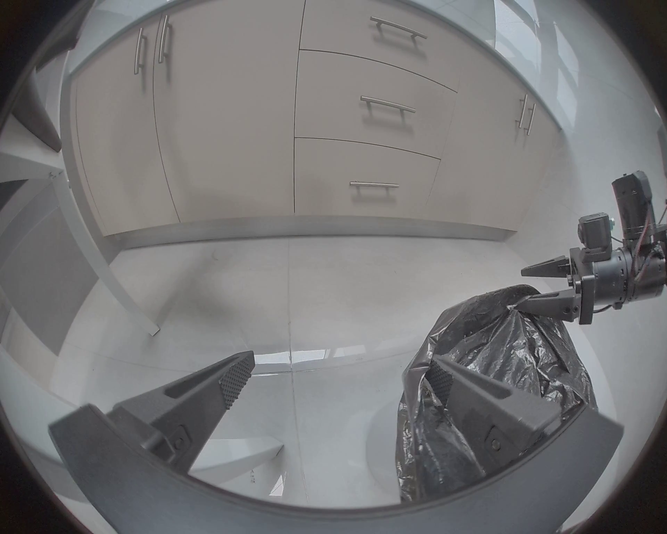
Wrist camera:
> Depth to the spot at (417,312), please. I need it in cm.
44.2 centimetres
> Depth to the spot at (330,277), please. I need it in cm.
51.1 centimetres
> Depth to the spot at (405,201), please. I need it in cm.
56.6 centimetres
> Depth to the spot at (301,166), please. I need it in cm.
44.4 centimetres
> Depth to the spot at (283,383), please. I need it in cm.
29.0 centimetres
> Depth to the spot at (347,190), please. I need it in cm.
51.2 centimetres
